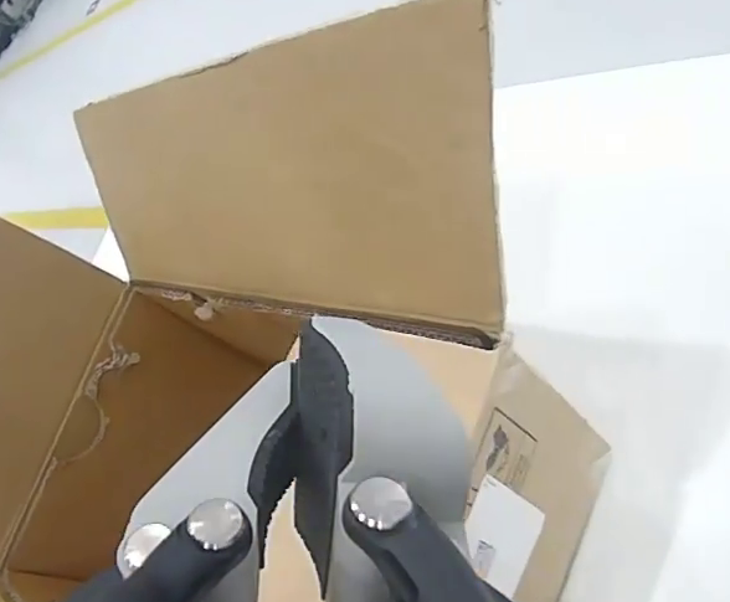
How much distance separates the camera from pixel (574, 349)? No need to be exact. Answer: 39 centimetres from the camera.
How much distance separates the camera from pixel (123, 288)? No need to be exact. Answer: 43 centimetres from the camera.
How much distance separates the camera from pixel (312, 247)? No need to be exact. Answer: 29 centimetres from the camera.
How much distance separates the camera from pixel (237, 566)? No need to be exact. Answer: 8 centimetres from the camera.
